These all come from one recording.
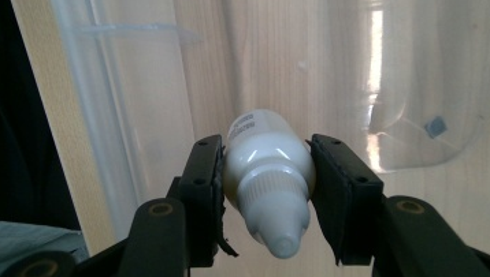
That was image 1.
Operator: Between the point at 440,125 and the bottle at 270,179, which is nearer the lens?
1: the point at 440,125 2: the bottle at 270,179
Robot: 2
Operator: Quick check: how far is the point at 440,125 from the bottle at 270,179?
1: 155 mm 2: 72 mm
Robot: 1
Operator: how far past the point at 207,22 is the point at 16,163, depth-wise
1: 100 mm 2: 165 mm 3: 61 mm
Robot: 3
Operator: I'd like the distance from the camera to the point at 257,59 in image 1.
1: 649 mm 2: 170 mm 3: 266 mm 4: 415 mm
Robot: 2
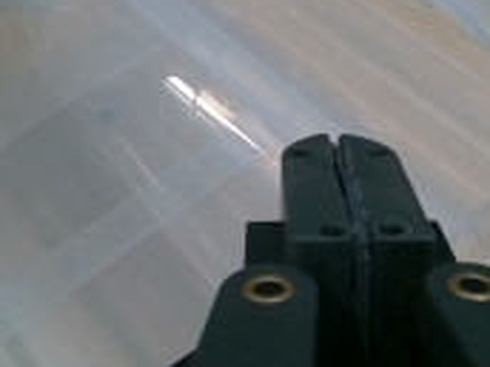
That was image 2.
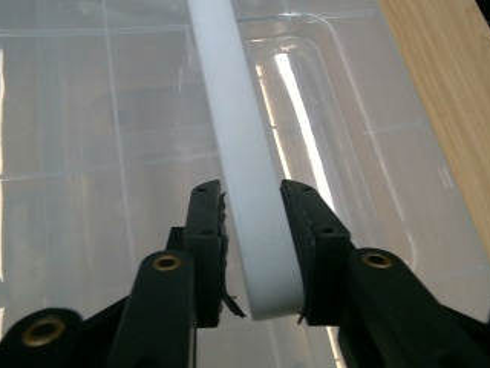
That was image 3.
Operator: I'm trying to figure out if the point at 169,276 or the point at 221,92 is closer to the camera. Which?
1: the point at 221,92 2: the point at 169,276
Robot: 2
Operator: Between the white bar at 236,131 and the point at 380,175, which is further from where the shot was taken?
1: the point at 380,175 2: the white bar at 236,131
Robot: 1
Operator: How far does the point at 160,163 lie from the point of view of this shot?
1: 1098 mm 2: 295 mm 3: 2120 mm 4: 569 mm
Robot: 2
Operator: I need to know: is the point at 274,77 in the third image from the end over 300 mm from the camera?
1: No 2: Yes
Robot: 1
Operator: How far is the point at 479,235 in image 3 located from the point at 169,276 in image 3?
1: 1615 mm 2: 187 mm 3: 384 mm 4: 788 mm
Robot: 3
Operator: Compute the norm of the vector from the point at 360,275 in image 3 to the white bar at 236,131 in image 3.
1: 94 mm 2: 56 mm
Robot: 2
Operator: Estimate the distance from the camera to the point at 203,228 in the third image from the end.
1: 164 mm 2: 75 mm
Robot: 2
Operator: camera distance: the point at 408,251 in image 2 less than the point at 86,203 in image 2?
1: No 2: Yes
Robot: 2
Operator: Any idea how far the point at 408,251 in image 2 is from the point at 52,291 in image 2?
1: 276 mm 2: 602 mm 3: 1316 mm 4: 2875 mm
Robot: 1
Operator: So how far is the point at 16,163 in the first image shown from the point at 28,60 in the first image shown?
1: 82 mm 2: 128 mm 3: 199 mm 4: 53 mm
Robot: 1
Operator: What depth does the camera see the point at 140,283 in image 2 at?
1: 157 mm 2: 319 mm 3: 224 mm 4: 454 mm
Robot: 2
